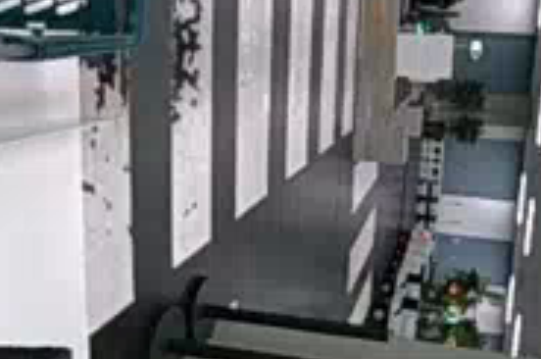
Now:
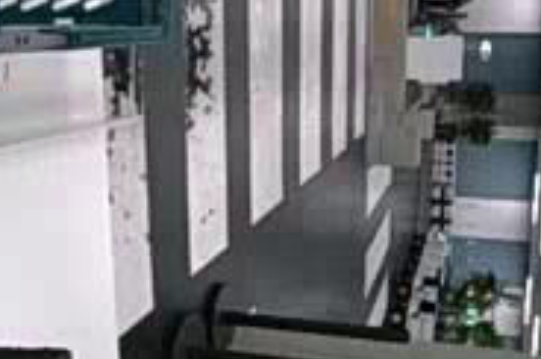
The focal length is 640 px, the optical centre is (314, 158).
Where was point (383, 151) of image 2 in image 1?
[370, 148]
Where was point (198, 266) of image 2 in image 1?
[180, 258]
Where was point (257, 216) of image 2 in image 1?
[241, 209]
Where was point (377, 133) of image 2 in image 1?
[365, 130]
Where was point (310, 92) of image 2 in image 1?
[298, 87]
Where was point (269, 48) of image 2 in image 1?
[258, 42]
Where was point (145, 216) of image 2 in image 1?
[127, 207]
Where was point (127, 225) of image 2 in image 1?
[109, 216]
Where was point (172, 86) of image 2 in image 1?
[158, 78]
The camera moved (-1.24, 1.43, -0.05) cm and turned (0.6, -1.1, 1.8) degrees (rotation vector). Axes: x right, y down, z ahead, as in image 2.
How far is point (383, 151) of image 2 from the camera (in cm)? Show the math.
In image 1: (370, 148)
Lens distortion: small
Without the rotation = (370, 148) rotated by (-0.6, 1.1, -1.8) degrees = (382, 153)
Parallax in y = 153 - 151 = 2 px, too small to triangulate
Estimated depth ≈ 684.1 cm
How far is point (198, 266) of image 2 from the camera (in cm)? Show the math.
In image 1: (180, 258)
Lens distortion: small
Without the rotation = (180, 258) rotated by (-0.6, 1.1, -1.8) degrees = (196, 268)
Parallax in x = 196 - 198 = -2 px, too small to triangulate
Estimated depth ≈ 277.2 cm
